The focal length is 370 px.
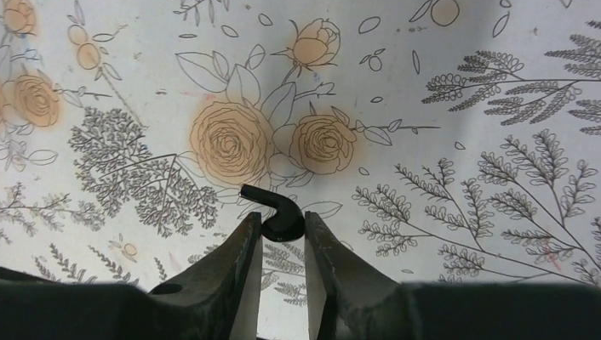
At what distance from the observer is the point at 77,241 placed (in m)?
0.206

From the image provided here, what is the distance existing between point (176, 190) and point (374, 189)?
0.310 feet

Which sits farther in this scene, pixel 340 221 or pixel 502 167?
pixel 340 221

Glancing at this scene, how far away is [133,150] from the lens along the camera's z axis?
0.176m

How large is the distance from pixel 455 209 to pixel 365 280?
0.288ft

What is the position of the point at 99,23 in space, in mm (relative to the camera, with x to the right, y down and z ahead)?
(-89, -65, 158)

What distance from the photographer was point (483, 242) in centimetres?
15.4

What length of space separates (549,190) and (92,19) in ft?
0.659

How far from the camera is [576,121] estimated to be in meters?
0.132

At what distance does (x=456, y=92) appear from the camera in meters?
0.137

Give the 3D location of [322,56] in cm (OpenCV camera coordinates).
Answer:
(0.8, -4.4, 14.3)

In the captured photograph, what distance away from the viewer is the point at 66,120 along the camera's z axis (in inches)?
7.06

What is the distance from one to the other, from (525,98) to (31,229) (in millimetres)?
260

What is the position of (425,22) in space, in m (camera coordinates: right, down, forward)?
(0.044, -0.052, 0.132)

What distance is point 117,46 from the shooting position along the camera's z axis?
0.525 feet

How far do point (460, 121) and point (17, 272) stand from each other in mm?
271

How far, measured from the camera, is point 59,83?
0.568 ft

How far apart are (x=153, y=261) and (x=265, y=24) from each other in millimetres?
137

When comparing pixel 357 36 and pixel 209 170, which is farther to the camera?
pixel 209 170

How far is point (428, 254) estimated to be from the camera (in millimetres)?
161
